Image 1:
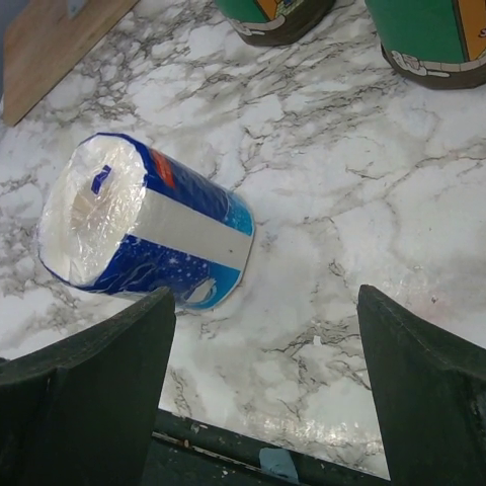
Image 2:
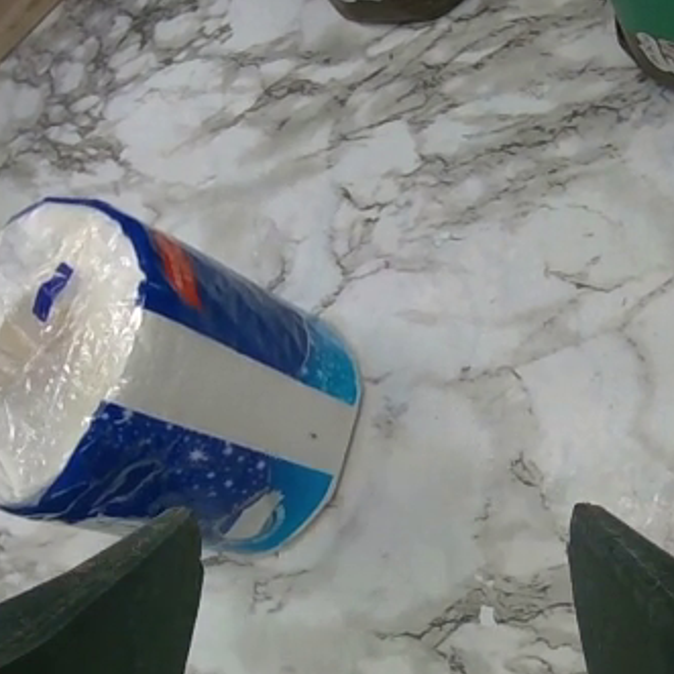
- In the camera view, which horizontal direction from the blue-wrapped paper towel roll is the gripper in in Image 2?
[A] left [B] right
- B
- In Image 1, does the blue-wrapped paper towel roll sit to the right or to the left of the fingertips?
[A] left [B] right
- A
